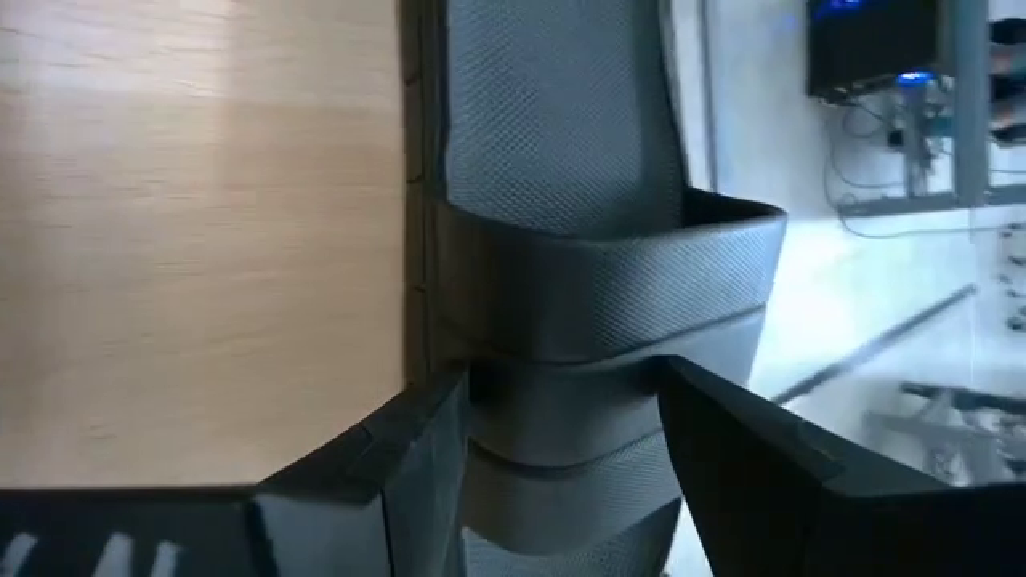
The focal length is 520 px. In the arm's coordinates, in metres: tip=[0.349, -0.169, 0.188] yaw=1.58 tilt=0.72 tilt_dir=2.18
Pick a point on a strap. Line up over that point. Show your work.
Strap: pixel (560, 377)
Where the gripper would land: (571, 378)
Gap right in the picture ~ -0.012 m
Gap up in the picture ~ 0.002 m
Picture right, in the arm's axes = (cos(yaw), sin(yaw)) = (cos(1.58), sin(1.58)) = (-0.009, 1.000)
Picture up, in the arm's axes = (-sin(yaw), cos(yaw)) = (-1.000, -0.009)
Move = gap right * picture right + gap up * picture up = -0.012 * (-0.009, 1.000) + 0.002 * (-1.000, -0.009) = (-0.002, -0.012) m
Goal = tip + move = (0.349, -0.169) + (-0.002, -0.012) = (0.347, -0.181) m
Length of the move = sqrt((-0.002)**2 + (-0.012)**2) = 0.012 m
Already lined up (within 0.02 m)? 0.012 < 0.02, so yes
